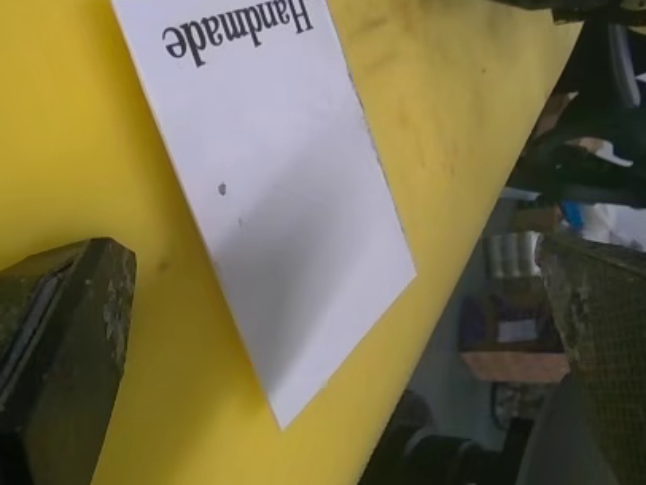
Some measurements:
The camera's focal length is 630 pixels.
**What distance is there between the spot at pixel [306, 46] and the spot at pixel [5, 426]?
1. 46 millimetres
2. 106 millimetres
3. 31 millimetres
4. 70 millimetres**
2.

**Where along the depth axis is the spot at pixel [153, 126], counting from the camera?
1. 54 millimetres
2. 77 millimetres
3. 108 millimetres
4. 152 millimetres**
3.

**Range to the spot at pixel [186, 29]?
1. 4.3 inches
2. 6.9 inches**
1.

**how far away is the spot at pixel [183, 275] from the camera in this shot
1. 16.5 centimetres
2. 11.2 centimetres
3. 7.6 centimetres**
2.

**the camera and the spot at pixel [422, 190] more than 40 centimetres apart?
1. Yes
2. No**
2.

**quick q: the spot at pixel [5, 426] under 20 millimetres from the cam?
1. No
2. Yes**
1.

